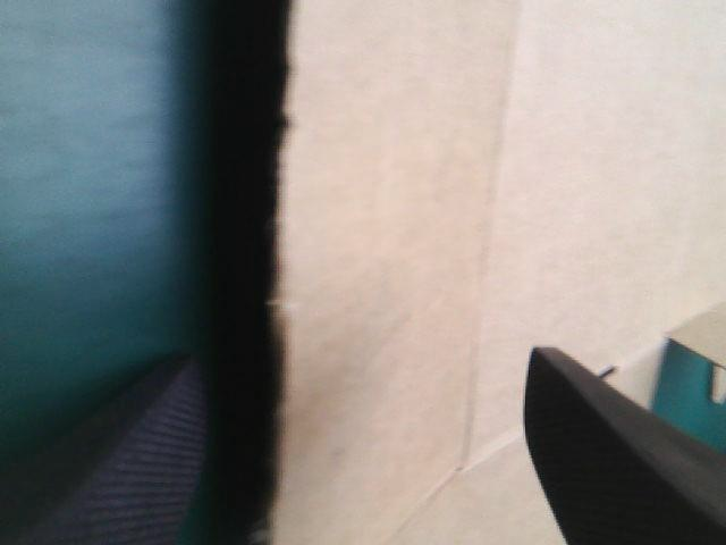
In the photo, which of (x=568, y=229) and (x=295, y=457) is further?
(x=568, y=229)

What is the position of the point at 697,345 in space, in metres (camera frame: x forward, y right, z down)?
(0.305, 0.182, 0.055)

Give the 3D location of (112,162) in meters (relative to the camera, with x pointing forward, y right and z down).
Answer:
(0.096, -0.042, -0.014)

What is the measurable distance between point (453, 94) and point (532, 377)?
74mm

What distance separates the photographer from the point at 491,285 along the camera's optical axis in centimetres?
18.2

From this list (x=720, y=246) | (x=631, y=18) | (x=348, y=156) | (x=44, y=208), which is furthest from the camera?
(x=720, y=246)

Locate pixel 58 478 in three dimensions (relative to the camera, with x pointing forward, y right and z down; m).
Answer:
(0.073, -0.039, 0.030)

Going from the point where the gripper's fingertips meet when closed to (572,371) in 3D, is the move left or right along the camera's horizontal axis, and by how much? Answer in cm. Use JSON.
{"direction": "right", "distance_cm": 3.8}

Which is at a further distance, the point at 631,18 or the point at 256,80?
the point at 631,18

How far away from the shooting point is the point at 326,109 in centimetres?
12.2

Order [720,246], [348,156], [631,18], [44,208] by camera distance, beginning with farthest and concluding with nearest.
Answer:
[720,246] > [631,18] > [348,156] > [44,208]

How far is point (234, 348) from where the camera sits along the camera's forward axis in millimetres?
122

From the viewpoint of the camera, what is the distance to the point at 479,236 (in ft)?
0.560

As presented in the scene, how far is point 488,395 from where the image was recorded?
198 mm

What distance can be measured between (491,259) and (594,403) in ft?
0.291

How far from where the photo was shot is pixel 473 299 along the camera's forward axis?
177 millimetres

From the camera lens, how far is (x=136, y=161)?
99 millimetres

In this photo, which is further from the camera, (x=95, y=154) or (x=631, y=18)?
(x=631, y=18)

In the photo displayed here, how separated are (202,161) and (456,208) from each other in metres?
0.079

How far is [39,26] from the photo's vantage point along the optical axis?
0.084 metres

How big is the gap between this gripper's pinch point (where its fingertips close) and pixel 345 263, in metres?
0.032

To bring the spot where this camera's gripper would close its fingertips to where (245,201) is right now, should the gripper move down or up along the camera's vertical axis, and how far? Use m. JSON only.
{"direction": "up", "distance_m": 0.040}

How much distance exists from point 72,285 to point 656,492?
0.094 metres

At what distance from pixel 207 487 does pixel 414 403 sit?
0.221ft

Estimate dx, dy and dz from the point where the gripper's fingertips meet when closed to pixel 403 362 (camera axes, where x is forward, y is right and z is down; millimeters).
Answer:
(42, 11, 3)

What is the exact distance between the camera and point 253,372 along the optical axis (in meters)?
0.127
